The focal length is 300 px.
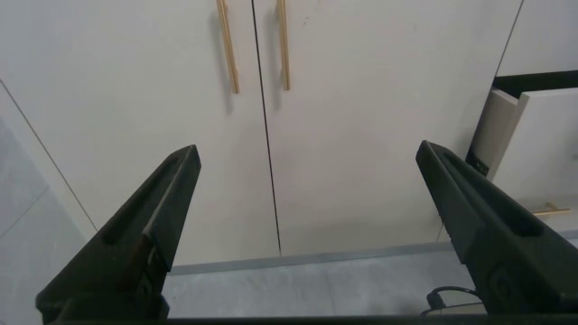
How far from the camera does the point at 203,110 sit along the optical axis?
0.478 meters

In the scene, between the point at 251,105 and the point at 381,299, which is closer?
the point at 251,105

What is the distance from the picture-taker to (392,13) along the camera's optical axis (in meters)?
0.412

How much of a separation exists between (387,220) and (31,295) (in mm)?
691

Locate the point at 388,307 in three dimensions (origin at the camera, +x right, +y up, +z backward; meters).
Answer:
(0.247, -0.349, -0.712)

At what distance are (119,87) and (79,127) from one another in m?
0.108

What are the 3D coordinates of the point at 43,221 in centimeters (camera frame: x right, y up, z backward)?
(-44.0, -10.5, -53.0)

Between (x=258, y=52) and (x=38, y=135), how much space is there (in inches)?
15.37

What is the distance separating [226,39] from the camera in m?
0.391

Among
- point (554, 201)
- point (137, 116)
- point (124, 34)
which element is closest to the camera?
point (124, 34)

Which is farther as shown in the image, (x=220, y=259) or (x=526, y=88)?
(x=220, y=259)

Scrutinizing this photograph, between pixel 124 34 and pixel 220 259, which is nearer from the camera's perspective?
pixel 124 34

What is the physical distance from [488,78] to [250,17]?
0.393 meters

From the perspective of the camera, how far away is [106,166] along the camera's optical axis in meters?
0.526

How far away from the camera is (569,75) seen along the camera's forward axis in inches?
19.15

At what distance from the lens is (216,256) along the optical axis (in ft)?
2.279

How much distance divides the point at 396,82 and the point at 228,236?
1.519 feet

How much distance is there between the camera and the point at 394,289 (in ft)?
2.427

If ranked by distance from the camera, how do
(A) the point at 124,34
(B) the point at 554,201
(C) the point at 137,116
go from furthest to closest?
(B) the point at 554,201, (C) the point at 137,116, (A) the point at 124,34

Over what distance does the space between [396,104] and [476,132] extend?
0.199 metres

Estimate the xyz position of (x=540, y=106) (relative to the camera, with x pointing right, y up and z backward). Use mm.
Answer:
(405, 90, -467)

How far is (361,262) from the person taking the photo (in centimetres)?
79.3

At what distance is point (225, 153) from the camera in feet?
1.732
